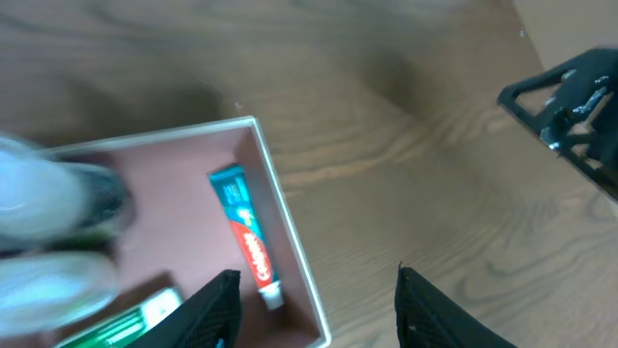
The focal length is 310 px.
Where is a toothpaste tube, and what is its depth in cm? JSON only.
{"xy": [228, 183], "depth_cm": 31.3}
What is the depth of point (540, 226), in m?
0.525
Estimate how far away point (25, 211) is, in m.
0.146
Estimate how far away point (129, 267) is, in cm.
27.4
